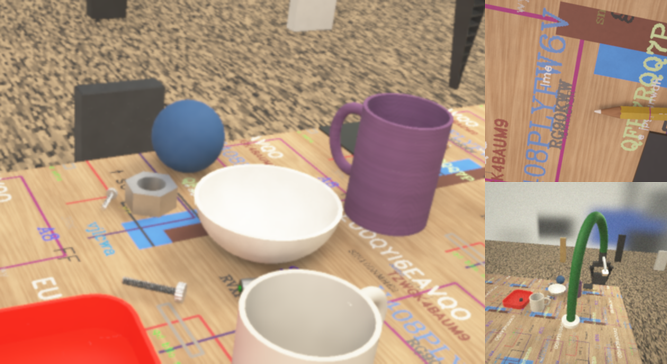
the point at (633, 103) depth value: 8.2 inches
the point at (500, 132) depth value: 9.0 inches
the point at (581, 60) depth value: 7.8 inches
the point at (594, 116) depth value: 8.5 inches
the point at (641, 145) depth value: 8.8 inches
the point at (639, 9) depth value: 7.1 inches
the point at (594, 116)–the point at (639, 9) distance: 3.0 inches
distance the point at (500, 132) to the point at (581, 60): 3.1 inches
